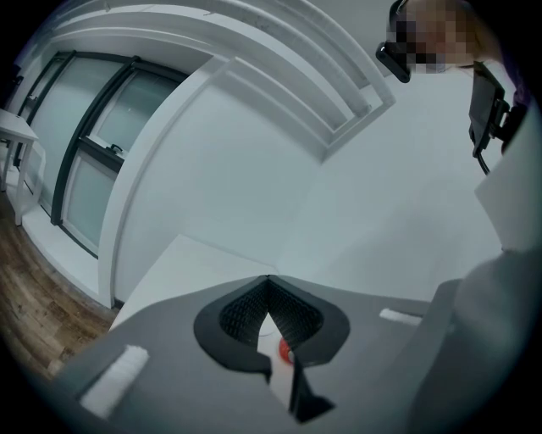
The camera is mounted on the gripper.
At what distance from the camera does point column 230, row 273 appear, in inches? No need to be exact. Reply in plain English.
In this image, the depth of point column 230, row 273 is roughly 19in.
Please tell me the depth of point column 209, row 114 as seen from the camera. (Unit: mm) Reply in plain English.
The distance from the camera to point column 209, row 114 is 546mm.
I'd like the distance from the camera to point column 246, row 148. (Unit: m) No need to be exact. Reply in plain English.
The distance between the lens and point column 246, row 148 is 0.65m.
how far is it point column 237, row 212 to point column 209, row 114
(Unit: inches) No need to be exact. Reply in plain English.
The real-world distance between point column 237, row 212 and point column 209, row 114 is approximately 22in.
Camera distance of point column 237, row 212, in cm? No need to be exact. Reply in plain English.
Seen from the camera, point column 237, row 212 lies at a depth of 68cm.
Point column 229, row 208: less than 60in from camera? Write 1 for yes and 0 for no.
1
